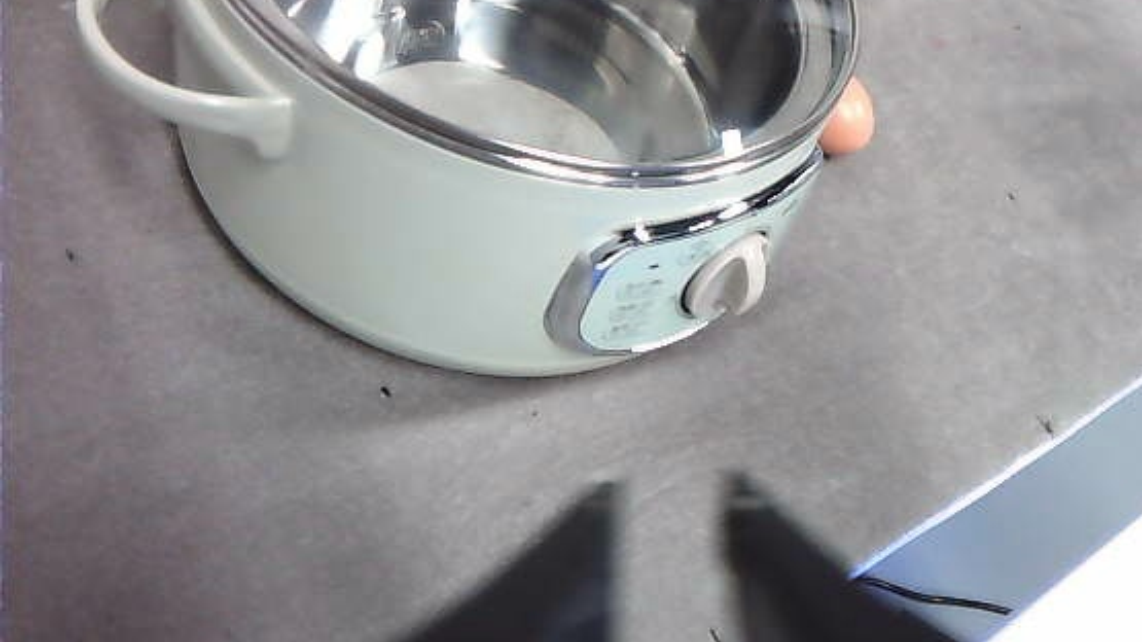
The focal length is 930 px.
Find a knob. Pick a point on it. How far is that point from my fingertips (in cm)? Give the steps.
Where the fingertips would meet: pixel (673, 504), depth ≈ 13.3 cm
Knob: pixel (725, 284), depth ≈ 33.5 cm
Ahead = object depth − fingertip depth = 33.5 − 13.3 = 20.2 cm
Right of the fingertips ≈ 1.9 cm
Down from the fingertips ≈ -3.8 cm
Total distance = √(ahead² + right² + down²) = √(20.2² + 1.9² + (-3.8)²) = 20.6 cm
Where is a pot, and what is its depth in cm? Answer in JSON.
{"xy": [509, 73], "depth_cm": 45.9}
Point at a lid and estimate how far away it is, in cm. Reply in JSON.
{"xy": [624, 27], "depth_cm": 43.8}
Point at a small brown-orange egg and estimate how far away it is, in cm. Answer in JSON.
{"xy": [848, 130], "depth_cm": 52.6}
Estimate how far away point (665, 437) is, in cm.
39.2
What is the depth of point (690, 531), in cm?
37.2
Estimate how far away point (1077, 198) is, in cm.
59.1
